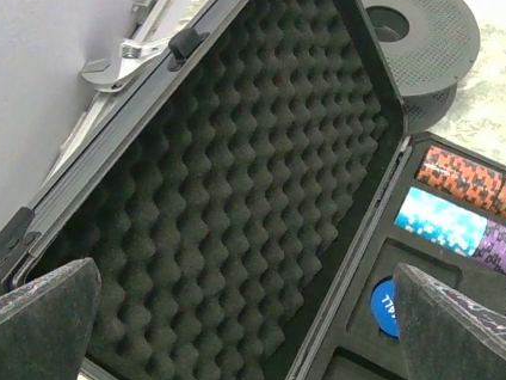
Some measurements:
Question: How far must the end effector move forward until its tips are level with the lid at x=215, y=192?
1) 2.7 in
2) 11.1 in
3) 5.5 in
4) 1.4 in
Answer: 3

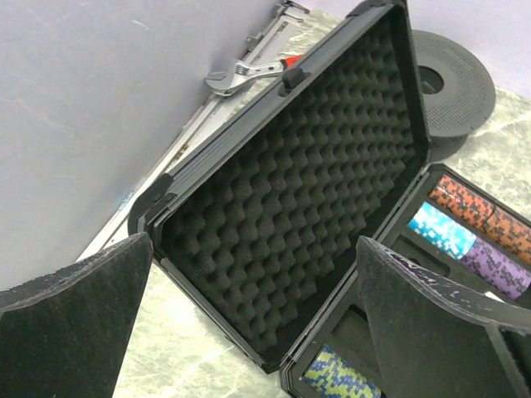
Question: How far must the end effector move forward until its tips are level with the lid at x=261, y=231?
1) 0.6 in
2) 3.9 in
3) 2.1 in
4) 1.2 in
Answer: 2

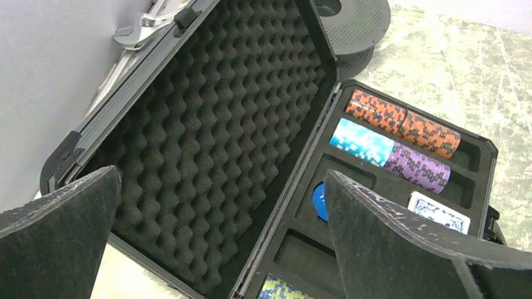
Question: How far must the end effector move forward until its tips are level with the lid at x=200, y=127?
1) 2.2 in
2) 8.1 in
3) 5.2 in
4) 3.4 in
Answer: 3

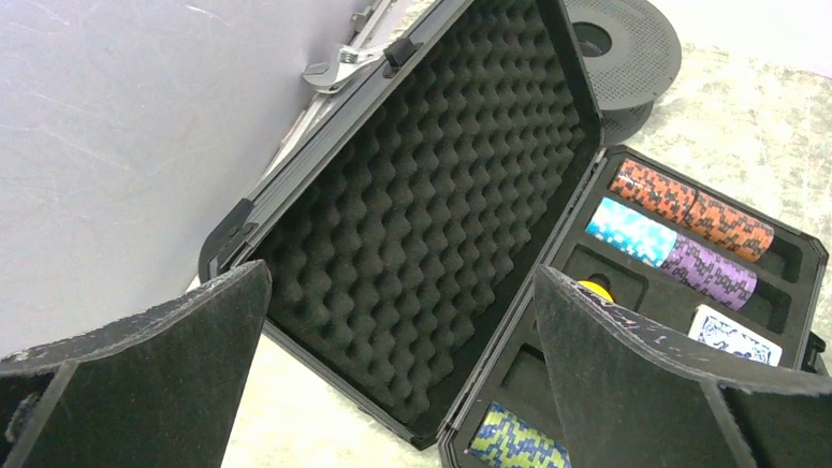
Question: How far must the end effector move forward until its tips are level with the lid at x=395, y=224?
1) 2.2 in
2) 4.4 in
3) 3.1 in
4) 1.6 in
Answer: 2

